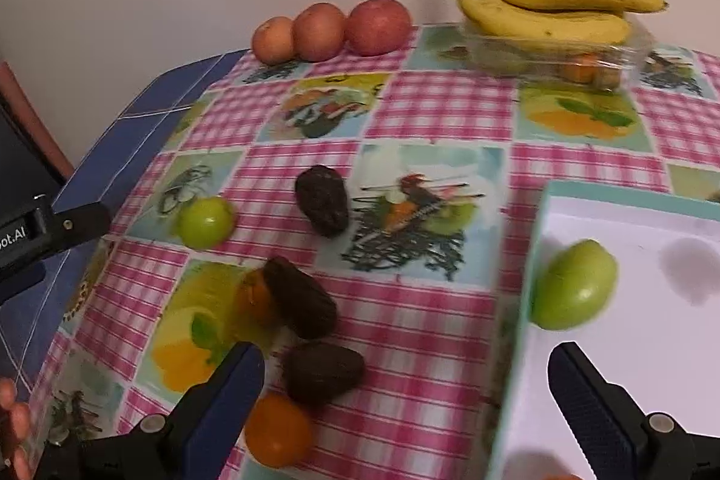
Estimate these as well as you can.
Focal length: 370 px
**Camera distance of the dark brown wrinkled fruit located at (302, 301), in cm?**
It's about 18.8 cm away.

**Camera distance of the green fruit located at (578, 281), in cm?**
It's about 16.2 cm away.

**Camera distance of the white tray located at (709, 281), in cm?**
It's about 17.4 cm away.

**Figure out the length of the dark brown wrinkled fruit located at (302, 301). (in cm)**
5.2 cm.

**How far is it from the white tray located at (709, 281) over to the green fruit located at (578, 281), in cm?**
It comes to 11.0 cm.

